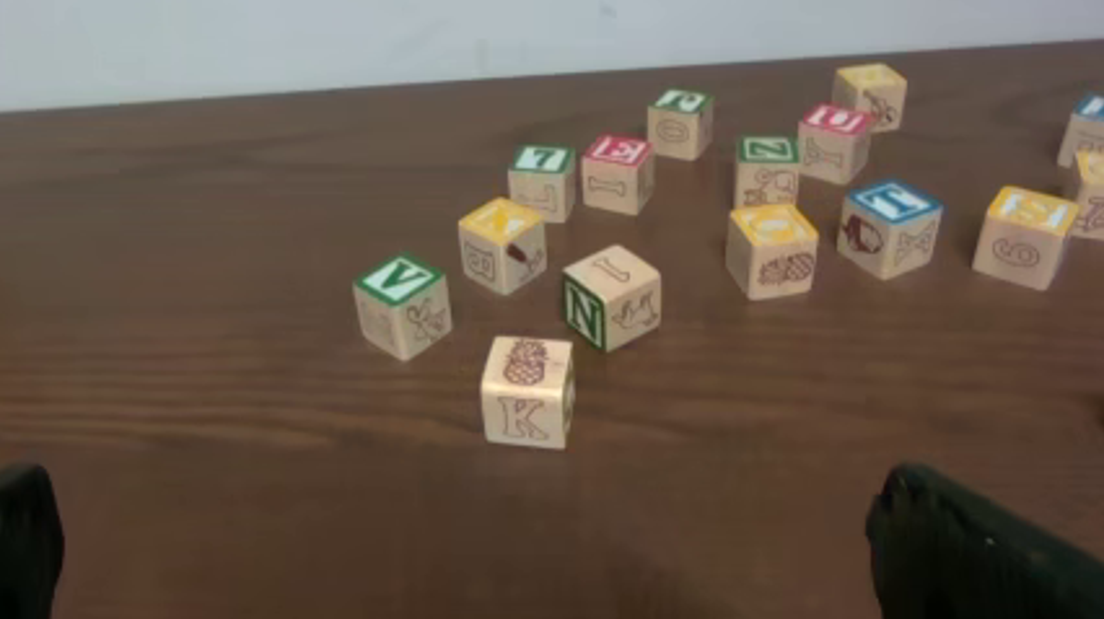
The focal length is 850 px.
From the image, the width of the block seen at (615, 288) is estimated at four centimetres.
